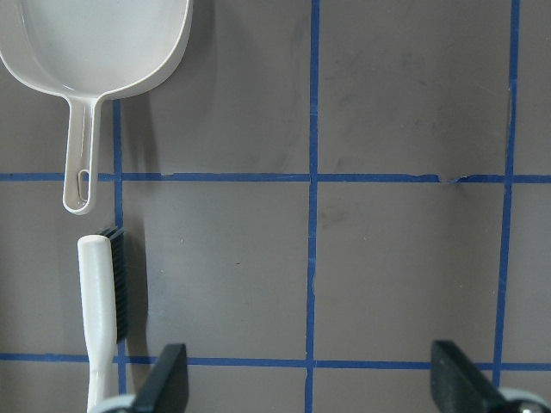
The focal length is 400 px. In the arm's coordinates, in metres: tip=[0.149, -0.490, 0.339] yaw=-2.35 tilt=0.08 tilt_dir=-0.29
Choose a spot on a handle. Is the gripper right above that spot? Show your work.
Handle: at (84, 111)
Going straight down, the gripper lands at: (298, 246)
Error right in the picture ≈ -0.230 m
Error up in the picture ≈ 0.158 m
Picture right, in the arm's axes = (cos(yaw), sin(yaw)) = (cos(-2.35), sin(-2.35)) = (-0.703, -0.711)
Picture up, in the arm's axes = (-sin(yaw), cos(yaw)) = (0.711, -0.703)
Move = error right · picture right + error up · picture up = -0.230 · (-0.703, -0.711) + 0.158 · (0.711, -0.703) = (0.274, 0.052) m
Target = tip + move = (0.149, -0.490) + (0.274, 0.052) = (0.423, -0.438) m
Distance to move = √(0.274² + 0.052²) = 0.279 m
Lined up (within 0.02 m)? 0.279 ≥ 0.02, so no
